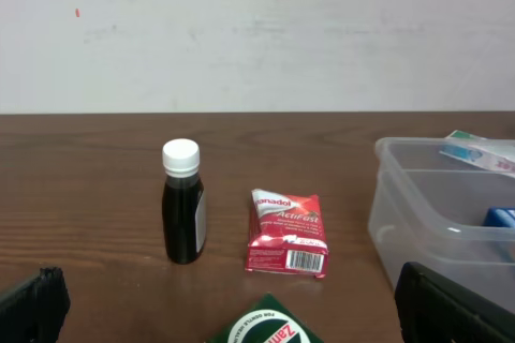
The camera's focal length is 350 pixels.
Please estimate how far the container at (437, 192) lies ahead of the gripper tips along its pointing axis. [cm] Use a full sentence.
Along the gripper's pointing direction, the container at (437, 192) lies ahead of the fingertips by 20.2 cm.
Checking alignment with the container at (437, 192): does the arm go left or right? Use a full sentence.
The container at (437, 192) lies to the gripper's right.
What's the fingertip-to-target distance if the target is the bottle (cm)? Use a full sentence.
The bottle lies roughly 20.0 cm from the fingertips.
